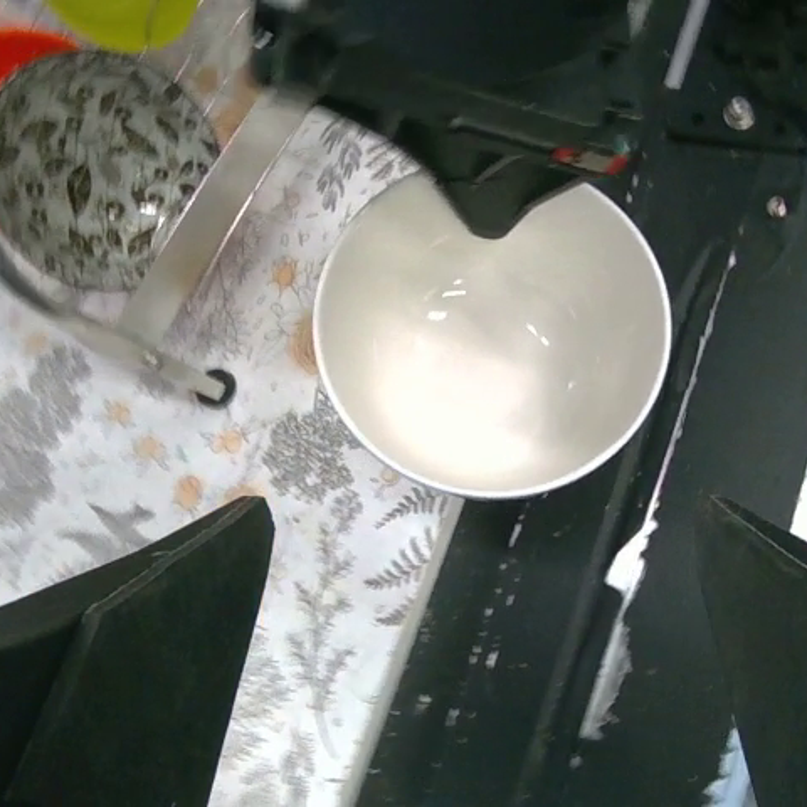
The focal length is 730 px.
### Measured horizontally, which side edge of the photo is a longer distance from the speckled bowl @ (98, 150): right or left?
Right.

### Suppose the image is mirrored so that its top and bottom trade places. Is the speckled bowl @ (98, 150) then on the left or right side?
Left.

